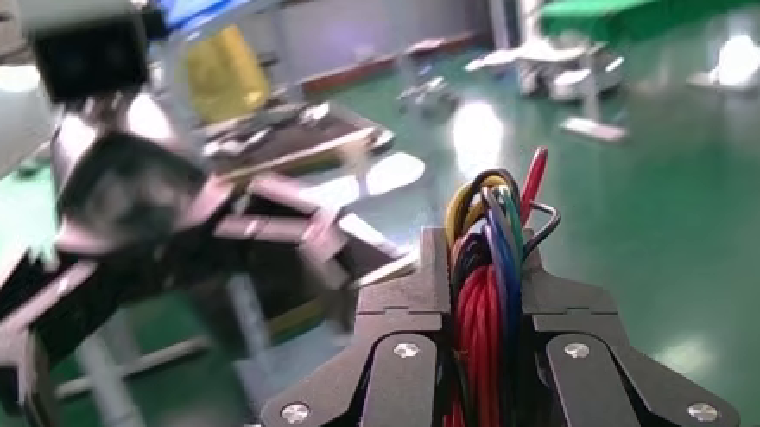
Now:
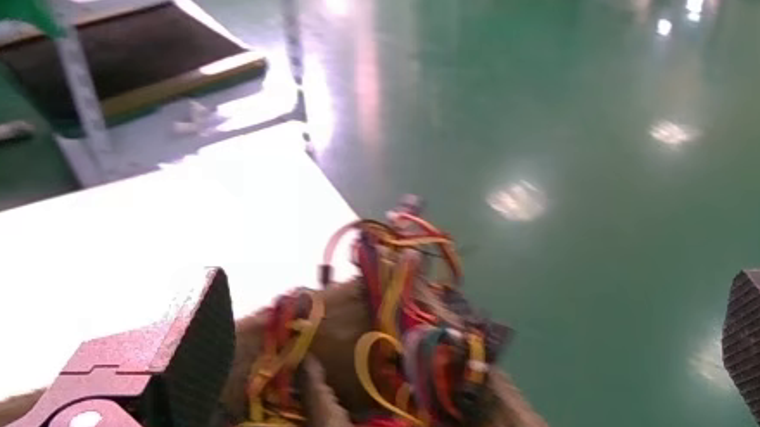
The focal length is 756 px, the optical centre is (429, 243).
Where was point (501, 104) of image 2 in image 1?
[658, 275]
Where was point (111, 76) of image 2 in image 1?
[275, 294]
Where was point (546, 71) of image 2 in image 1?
[701, 236]
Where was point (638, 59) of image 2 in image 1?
out of view
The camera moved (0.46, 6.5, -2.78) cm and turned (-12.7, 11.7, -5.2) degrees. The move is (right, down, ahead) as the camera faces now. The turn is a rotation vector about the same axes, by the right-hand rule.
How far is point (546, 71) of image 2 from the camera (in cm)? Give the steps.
Same point in image 1: (701, 236)
Lens distortion: small
With the camera's turn undone = (701, 236) rotated by (12.7, -11.7, 5.2) degrees = (547, 87)
Shift in y = 87 − 71 = 16 px
Pixels from centre = 87 − 243 = -156 px
Depth = (focal length × move down − pixels from centre × move ahead) ÷ shift = (756 × 6.5 − (-156) × (-2.78)) ÷ 16 = (4914 − 433.68) ÷ 16 = 4480.32 ÷ 16 = 280.0 cm
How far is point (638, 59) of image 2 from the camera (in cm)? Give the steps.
Same point in image 1: out of view, so can't triangulate
Depth ≈ 290.5 cm
